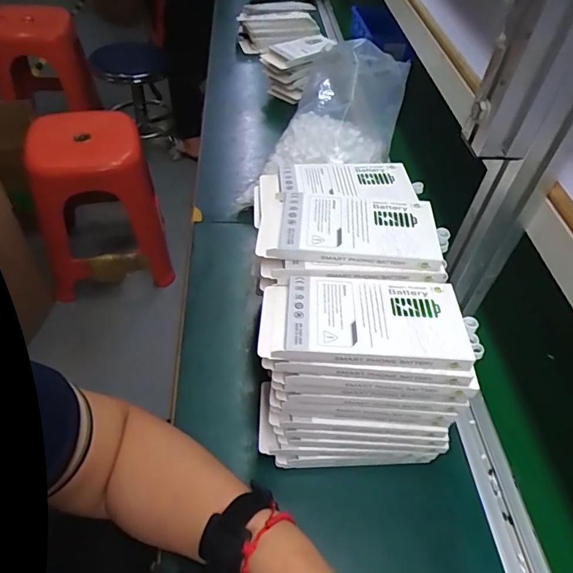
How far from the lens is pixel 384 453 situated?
0.410 m

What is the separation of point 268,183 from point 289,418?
0.230 metres

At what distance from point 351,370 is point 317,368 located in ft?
0.082

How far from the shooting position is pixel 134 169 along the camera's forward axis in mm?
1161

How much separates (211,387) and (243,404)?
4.1 cm

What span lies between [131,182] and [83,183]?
116mm

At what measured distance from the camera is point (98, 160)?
113.1cm

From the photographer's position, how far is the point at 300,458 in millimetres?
415

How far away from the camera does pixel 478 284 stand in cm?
46.6

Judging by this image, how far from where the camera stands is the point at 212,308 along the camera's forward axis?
54.8 cm

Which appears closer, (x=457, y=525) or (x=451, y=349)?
(x=451, y=349)

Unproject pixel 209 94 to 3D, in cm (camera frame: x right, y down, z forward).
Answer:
(-14.8, -37.2, 86.4)

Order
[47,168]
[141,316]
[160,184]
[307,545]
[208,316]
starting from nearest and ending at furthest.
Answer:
1. [307,545]
2. [208,316]
3. [47,168]
4. [141,316]
5. [160,184]

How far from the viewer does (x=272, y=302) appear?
1.189 ft

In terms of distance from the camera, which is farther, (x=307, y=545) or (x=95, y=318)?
(x=95, y=318)

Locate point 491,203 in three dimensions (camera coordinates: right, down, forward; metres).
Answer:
(0.187, -0.076, 0.408)

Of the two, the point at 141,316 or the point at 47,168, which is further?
the point at 141,316

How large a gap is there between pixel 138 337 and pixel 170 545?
112.5cm

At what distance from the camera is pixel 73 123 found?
1.182 m

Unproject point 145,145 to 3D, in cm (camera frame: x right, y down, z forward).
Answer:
(-57.9, -58.1, 183.8)

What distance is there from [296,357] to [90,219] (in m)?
1.496

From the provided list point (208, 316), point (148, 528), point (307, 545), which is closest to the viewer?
point (307, 545)

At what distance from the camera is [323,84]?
65.5cm
